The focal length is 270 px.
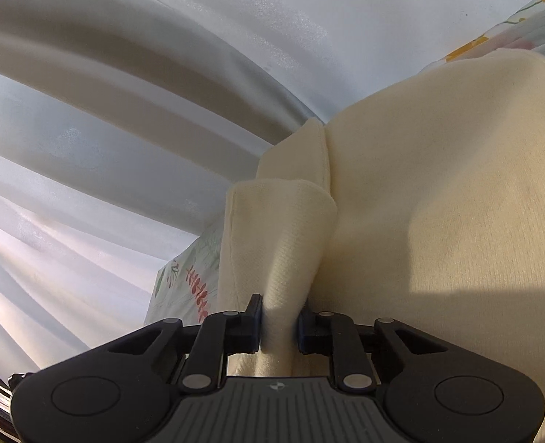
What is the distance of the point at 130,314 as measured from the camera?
74.5 centimetres

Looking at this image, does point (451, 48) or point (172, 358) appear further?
point (451, 48)

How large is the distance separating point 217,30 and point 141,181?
0.271 metres

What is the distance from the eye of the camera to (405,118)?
0.144m

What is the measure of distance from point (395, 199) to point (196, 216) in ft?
1.313

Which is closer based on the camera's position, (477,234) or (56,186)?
(477,234)

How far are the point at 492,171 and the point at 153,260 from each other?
2.290 feet

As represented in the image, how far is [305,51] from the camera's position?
0.772 ft

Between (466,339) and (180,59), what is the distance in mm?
326

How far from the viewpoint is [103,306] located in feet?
2.361

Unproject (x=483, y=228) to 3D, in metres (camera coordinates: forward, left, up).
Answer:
(0.093, -0.088, -0.002)

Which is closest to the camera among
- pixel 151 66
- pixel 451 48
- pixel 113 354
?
pixel 113 354

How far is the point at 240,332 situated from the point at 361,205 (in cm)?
10.0

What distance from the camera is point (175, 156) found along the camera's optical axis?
362 millimetres

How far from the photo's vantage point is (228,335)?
8.7 cm

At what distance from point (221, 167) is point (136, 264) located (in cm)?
45.1

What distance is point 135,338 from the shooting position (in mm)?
72

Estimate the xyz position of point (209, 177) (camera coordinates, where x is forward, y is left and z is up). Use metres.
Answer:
(0.396, 0.092, 0.064)

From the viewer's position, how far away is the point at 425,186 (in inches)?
4.74

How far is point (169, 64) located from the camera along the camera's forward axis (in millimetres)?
254

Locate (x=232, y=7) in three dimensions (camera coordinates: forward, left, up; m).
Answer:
(0.200, 0.038, 0.200)

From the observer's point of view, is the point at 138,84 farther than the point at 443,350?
Yes

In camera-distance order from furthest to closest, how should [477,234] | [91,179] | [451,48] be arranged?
[91,179]
[451,48]
[477,234]
